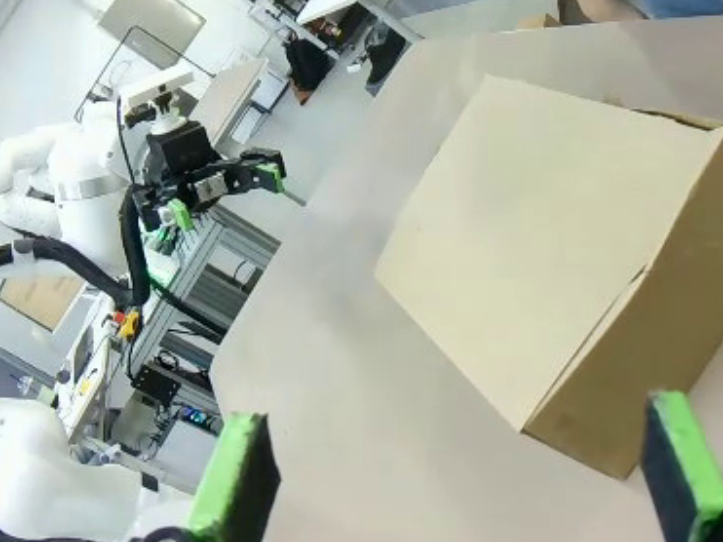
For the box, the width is 181 mm.
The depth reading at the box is 372 mm.
